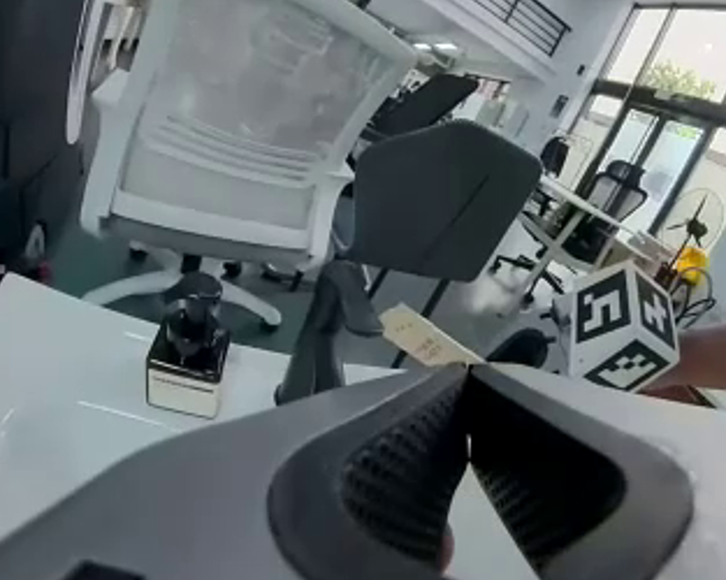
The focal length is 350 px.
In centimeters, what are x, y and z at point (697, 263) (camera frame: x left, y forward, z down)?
(-338.0, 260.2, -6.4)

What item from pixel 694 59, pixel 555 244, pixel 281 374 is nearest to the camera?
pixel 281 374

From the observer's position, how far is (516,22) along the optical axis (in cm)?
418.8

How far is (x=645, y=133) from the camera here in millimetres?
3334

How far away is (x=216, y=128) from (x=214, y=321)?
1.376ft

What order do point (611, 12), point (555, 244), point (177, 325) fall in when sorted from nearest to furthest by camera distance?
1. point (177, 325)
2. point (555, 244)
3. point (611, 12)

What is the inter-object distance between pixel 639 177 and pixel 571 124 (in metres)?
3.583

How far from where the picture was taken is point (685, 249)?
2.668m

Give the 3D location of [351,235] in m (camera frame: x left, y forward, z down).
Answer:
(0.029, 0.814, -0.124)

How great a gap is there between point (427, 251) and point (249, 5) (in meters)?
0.612

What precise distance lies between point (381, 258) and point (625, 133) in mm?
4996

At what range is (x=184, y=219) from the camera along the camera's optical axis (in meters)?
0.626

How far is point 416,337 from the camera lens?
0.307 metres

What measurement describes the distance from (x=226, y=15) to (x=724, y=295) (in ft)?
13.873

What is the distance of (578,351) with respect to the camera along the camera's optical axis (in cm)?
23.3

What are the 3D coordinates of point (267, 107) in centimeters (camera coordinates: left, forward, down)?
(18.2, 57.2, -30.8)

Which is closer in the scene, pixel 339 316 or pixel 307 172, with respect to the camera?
pixel 339 316

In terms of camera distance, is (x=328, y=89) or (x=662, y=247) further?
(x=662, y=247)

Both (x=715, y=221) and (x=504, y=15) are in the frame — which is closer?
(x=715, y=221)

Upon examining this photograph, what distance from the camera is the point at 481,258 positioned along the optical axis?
0.867 metres

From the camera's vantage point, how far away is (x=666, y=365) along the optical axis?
202 mm

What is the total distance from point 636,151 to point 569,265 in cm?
350.1

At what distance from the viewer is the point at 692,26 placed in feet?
7.999
